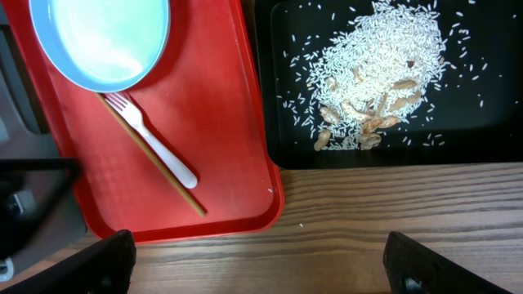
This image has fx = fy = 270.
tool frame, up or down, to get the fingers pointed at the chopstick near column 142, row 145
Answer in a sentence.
In gripper coordinates, the vertical direction toward the chopstick near column 142, row 145 is down.
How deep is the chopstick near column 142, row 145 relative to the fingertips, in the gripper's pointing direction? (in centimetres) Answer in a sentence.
The approach-axis offset between the TCP and the chopstick near column 142, row 145 is 24.4 centimetres.
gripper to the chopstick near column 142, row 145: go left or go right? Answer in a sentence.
Relative to the gripper, the chopstick near column 142, row 145 is on the left.
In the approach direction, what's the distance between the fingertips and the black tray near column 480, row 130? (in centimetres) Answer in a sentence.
In the gripper's forward direction, the gap from the tips to the black tray near column 480, row 130 measures 18.0 centimetres.
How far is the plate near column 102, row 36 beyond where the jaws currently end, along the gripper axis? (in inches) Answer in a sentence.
The fingertips would come level with the plate near column 102, row 36 after a forward move of 11.0 inches.
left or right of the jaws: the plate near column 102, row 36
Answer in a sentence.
With the gripper as reference, the plate near column 102, row 36 sits to the left.
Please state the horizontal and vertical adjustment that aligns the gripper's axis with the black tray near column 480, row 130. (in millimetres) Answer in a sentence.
To line the gripper up with the black tray near column 480, row 130 in its own frame, it should move 224 millimetres right and 25 millimetres down.
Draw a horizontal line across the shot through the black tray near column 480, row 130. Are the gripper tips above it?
No.
